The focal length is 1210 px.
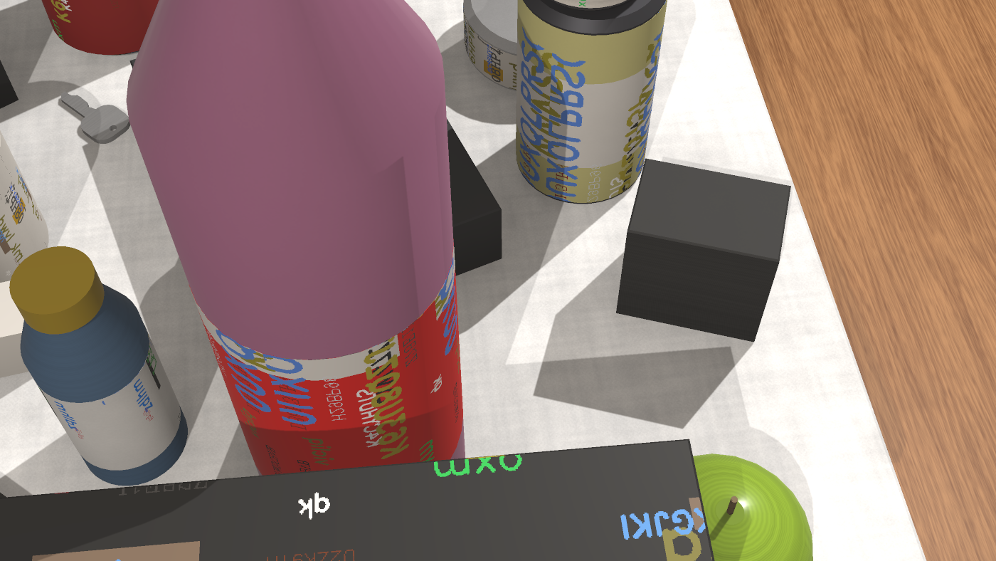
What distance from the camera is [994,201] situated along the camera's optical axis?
5.117ft

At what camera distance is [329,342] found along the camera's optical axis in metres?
0.369

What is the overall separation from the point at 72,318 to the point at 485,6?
0.300 m

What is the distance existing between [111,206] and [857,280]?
1.084 meters

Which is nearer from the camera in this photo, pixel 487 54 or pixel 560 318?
pixel 560 318

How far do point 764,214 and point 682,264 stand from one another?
0.135 ft

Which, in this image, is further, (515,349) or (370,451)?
(515,349)

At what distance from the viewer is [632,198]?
61.2 cm

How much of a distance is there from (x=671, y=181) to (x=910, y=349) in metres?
0.993

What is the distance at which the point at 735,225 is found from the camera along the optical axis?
52.1 cm

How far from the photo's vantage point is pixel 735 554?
0.435m

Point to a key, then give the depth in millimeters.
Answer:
(98, 119), 640 millimeters

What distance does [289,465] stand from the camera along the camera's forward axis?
44.3cm

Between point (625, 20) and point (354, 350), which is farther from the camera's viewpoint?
point (625, 20)

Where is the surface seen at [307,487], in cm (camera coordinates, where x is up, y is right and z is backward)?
(-5.8, -5.4, -34.1)

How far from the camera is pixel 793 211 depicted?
1.992ft

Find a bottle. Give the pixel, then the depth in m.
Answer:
[97, 368], 0.452 m

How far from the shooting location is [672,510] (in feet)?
1.105

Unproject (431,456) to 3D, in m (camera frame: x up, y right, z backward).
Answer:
(-0.067, -0.025, -0.462)
